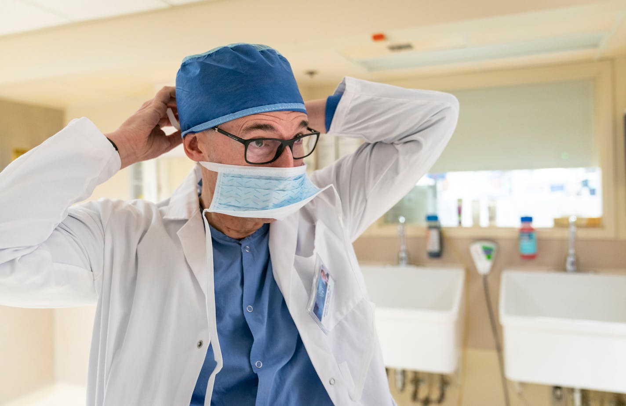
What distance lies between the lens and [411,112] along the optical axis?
1.17m

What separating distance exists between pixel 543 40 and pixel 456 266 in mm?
1030

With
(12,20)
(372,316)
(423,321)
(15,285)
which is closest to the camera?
(15,285)

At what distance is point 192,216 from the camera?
42.6 inches

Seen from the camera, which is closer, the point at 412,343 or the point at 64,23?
the point at 412,343

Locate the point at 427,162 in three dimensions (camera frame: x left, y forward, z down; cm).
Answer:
(-29, 122, -10)

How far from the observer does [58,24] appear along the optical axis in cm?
224

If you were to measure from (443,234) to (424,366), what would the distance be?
713mm

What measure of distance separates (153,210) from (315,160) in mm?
1486

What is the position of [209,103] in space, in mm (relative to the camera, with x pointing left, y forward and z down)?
(212, 1013, -203)

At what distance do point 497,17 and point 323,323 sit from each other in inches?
47.4

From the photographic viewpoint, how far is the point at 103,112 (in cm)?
289

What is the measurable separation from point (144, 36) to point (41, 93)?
0.92 m

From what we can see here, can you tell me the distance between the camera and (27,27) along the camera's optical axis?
2.25 metres

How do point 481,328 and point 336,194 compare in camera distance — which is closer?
point 336,194

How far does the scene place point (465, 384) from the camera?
224 centimetres

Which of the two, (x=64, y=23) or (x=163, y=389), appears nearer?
(x=163, y=389)

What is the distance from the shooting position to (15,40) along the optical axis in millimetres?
2379

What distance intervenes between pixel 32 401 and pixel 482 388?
8.17 ft

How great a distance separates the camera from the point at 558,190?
2215 mm

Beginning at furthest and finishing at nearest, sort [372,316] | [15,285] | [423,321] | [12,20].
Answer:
[12,20] > [423,321] > [372,316] > [15,285]

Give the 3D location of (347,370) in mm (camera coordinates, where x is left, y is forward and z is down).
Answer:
(-72, 1024, 348)

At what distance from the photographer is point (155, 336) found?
965 millimetres
